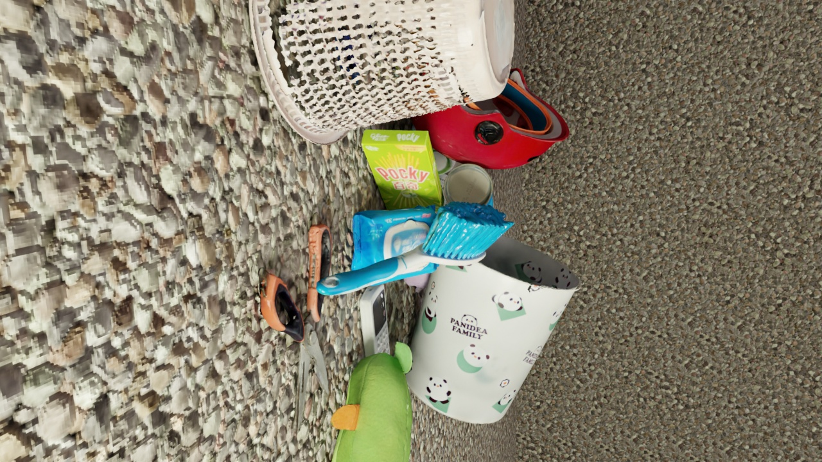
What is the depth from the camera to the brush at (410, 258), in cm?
70.7
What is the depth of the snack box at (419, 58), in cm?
96.1
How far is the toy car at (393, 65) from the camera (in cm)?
80.9
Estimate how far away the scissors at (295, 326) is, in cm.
60.9
